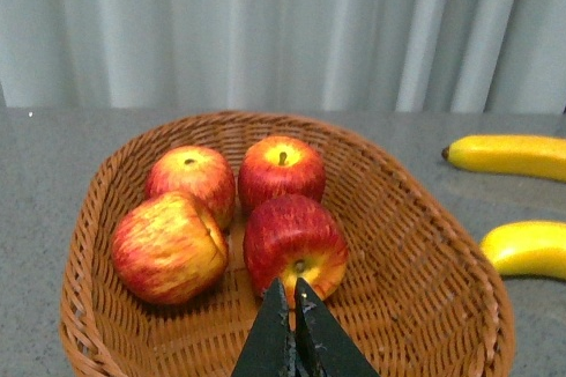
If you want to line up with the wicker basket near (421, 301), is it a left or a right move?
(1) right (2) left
(1) right
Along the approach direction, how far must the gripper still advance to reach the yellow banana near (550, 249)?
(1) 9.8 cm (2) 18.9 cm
(2) 18.9 cm
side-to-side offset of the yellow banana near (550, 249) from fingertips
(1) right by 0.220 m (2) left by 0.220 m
(1) right by 0.220 m
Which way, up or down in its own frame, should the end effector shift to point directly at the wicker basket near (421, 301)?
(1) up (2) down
(2) down
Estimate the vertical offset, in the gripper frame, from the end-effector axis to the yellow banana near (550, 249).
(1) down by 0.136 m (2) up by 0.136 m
(1) down by 0.136 m
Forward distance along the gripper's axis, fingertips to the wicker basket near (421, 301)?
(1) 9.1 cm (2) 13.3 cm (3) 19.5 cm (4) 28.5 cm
(2) 13.3 cm
